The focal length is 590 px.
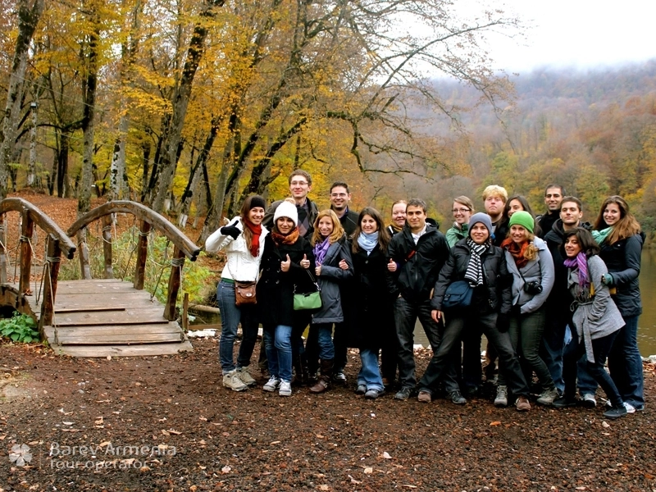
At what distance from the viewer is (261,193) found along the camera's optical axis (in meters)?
20.1

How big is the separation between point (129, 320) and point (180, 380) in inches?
77.5

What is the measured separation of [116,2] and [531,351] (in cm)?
1462

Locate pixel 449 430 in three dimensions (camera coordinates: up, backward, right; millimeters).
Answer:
(-1339, -4291, 886)

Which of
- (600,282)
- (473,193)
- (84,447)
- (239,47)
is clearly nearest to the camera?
(84,447)

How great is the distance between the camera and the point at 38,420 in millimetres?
4029

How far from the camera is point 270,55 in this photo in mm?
15434

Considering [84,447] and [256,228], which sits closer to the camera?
[84,447]

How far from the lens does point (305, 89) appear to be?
1496cm

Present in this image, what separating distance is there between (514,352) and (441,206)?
135 feet

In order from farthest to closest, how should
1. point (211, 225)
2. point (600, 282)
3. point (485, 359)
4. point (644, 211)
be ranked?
point (644, 211), point (211, 225), point (485, 359), point (600, 282)

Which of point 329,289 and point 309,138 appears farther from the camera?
point 309,138

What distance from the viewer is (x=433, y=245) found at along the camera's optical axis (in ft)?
16.0

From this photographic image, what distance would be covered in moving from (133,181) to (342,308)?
2363 cm

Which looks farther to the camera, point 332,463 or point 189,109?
point 189,109

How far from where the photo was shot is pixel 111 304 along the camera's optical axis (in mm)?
7281

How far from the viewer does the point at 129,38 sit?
1560cm

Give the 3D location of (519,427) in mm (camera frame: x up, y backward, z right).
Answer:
(-1343, -4359, 1416)

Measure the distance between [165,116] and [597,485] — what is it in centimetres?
1617

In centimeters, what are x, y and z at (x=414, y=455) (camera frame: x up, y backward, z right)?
(-137, -386, 57)

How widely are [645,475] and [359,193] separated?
71.6ft

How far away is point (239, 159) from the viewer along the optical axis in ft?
54.4

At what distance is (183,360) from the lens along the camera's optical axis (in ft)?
19.9
